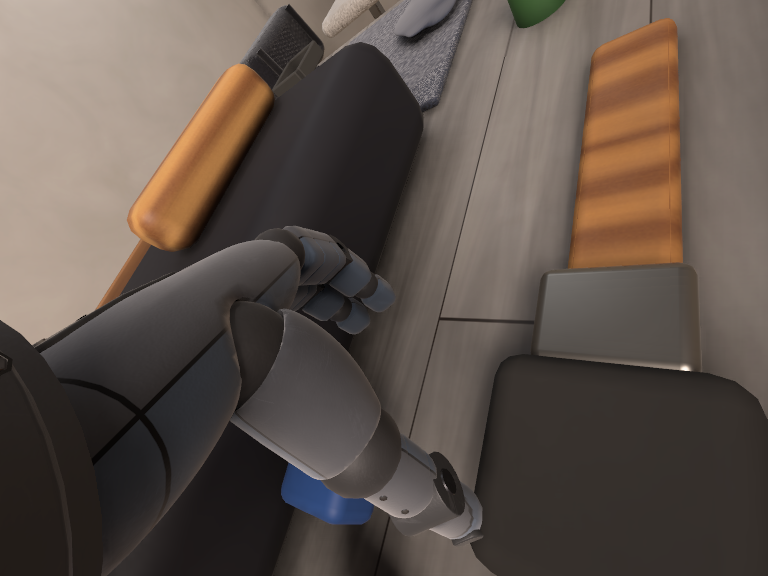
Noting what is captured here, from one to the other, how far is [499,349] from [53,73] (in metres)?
2.416

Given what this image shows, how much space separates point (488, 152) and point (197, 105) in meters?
2.401

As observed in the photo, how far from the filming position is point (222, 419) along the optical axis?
0.058 meters

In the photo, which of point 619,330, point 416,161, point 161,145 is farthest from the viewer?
point 161,145

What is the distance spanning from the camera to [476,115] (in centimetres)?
33.5

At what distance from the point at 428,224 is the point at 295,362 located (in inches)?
9.95

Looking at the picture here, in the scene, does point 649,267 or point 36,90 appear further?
point 36,90

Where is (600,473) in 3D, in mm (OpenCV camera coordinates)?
(75, 64, 117)

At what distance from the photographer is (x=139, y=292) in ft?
0.220

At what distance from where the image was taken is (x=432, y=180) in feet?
1.087

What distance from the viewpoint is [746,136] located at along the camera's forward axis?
179 mm

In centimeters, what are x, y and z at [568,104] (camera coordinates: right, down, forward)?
(14.5, -14.4, 26.7)

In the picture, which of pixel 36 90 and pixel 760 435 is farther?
pixel 36 90

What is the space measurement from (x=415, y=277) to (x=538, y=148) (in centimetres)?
13.9

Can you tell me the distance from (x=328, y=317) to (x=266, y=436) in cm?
10.1

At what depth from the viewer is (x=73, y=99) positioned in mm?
1669

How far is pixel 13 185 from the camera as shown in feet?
4.967

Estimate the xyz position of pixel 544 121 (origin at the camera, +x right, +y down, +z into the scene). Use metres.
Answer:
(0.130, -0.135, 0.274)

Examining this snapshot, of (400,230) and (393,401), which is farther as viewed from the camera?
(400,230)

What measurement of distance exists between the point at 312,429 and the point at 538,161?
0.262m

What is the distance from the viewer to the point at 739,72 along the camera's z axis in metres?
0.196

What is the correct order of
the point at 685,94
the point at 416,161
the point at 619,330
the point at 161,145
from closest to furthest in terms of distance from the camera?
the point at 619,330 < the point at 685,94 < the point at 416,161 < the point at 161,145

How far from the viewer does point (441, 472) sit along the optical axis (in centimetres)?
9.9
